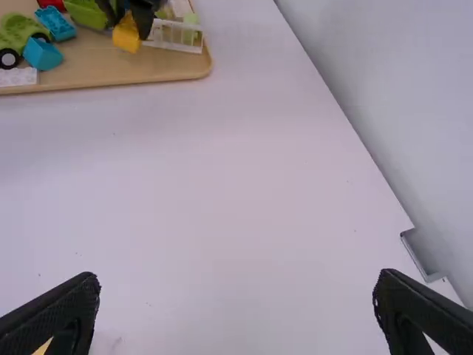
1. left or right for the yellow block at (x=126, y=37)
Should be left.
2. How far does the hand need to go straight ahead to be even with the yellow block at (x=126, y=37), in mm?
Roughly 353 millimetres ahead of the tips.
3. In the gripper's camera frame: up or down to point at the yellow block at (x=126, y=37)?
Up, in the image.
